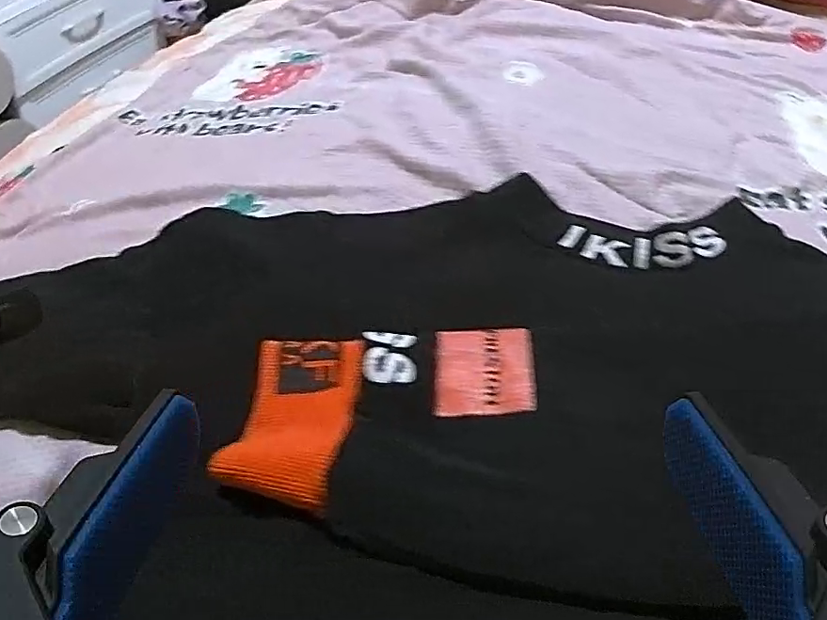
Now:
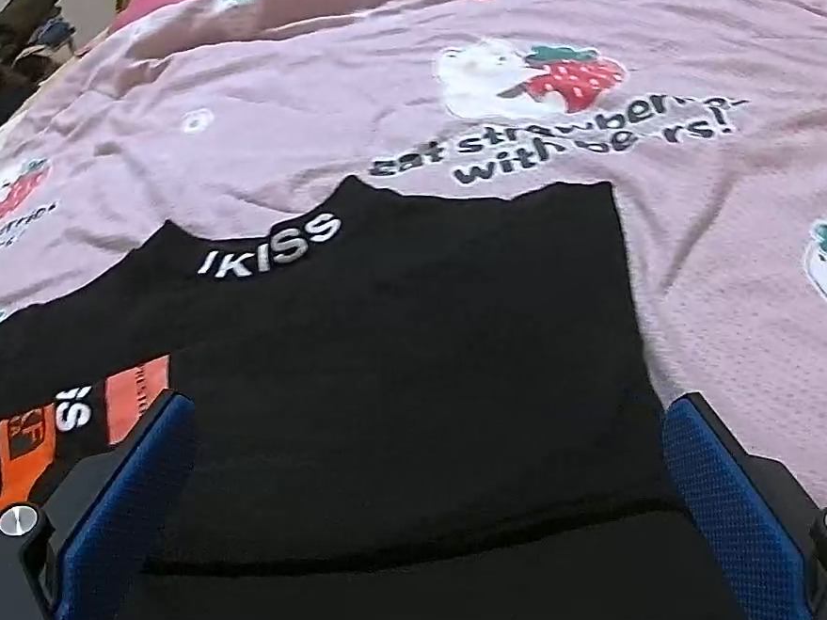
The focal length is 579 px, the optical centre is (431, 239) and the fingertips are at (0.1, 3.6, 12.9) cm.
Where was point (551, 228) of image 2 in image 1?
out of view
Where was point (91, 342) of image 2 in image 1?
[403, 282]
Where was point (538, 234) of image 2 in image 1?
out of view
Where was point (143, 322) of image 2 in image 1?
[478, 279]
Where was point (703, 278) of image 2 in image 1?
out of view
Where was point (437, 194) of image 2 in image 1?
[816, 246]
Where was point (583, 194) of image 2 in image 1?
out of view
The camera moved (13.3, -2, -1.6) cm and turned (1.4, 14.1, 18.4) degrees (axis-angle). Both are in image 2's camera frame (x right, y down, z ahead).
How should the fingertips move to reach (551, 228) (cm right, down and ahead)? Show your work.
Same point in image 1: out of view, so can't triangulate
Depth: about 27.9 cm
Right of the camera = (x - centre x) * depth / focal length = (551 - 431) * 27.9 / 579 = 5.8 cm
Down from the camera = (y - centre y) * depth / focal length = (228 - 239) * 27.9 / 579 = -0.5 cm
From the fingertips = (right, down, depth) - fingertips = (5.8, -0.5, 27.9) - (0.1, 3.6, 12.9) = (5.7, -4.1, 15.0) cm
Between the fingers? no
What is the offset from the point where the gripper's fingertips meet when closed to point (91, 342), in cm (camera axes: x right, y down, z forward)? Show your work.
Same point in image 1: (403, 282)
Lens distortion: too large to triangulate
Depth: about 30.0 cm
Right of the camera: about -20.4 cm
Down from the camera: about 6.2 cm
From the fingertips = (right, down, depth) - fingertips = (-20.4, 6.2, 30.0) - (0.1, 3.6, 12.9) = (-20.5, 2.6, 17.1) cm
Between the fingers? no
